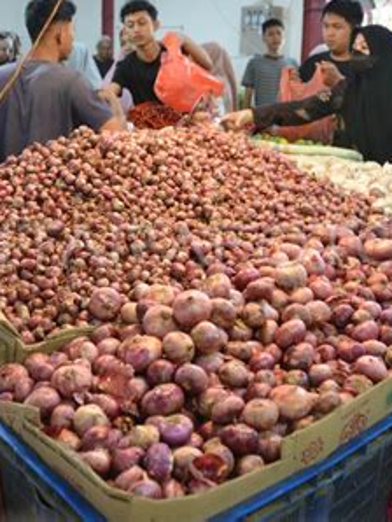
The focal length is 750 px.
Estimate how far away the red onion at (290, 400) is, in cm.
163.8
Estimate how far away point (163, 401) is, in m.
1.659
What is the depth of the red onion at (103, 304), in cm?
205.2
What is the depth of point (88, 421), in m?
1.611
